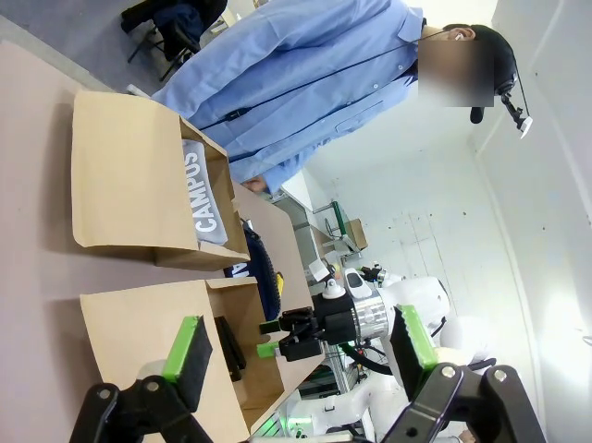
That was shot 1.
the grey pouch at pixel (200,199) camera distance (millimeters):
519
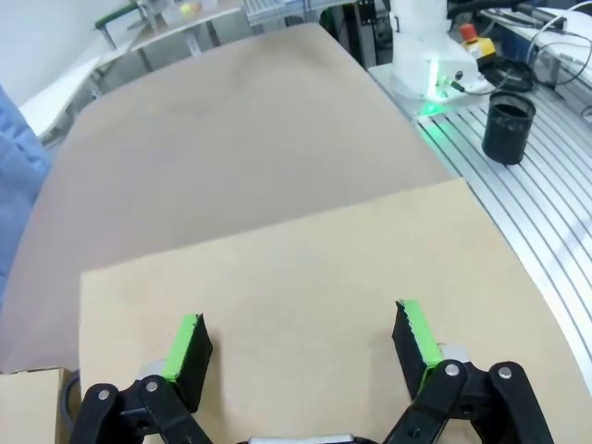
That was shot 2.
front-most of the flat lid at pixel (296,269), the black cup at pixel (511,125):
flat lid
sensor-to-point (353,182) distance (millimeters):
330
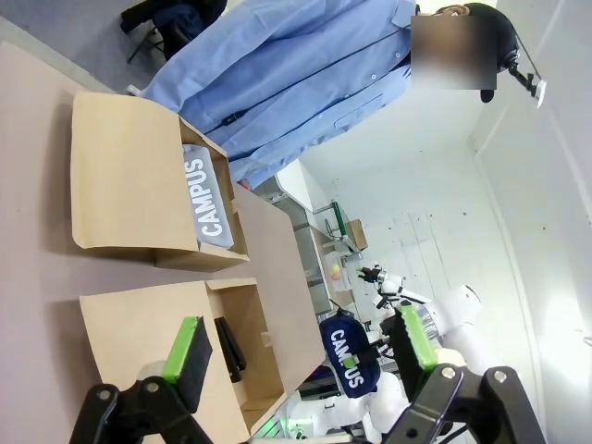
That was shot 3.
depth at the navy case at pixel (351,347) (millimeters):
750
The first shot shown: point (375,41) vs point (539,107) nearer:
point (375,41)
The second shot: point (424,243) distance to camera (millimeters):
171
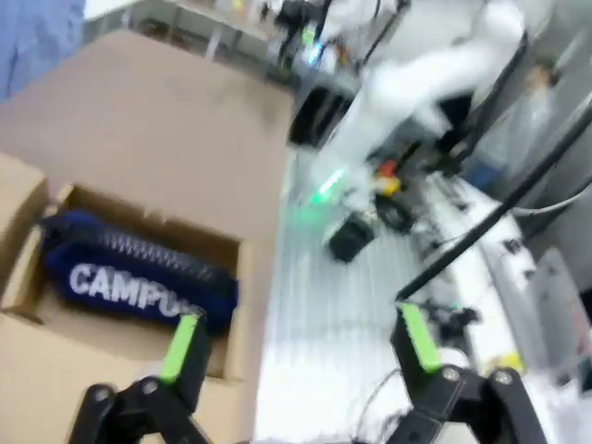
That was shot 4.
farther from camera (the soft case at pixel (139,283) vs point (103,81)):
point (103,81)
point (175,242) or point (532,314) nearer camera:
point (175,242)
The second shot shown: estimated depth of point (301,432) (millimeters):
119
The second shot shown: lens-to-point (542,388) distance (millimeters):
111
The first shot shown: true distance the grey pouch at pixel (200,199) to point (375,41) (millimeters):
494
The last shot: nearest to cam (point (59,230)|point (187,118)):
point (59,230)
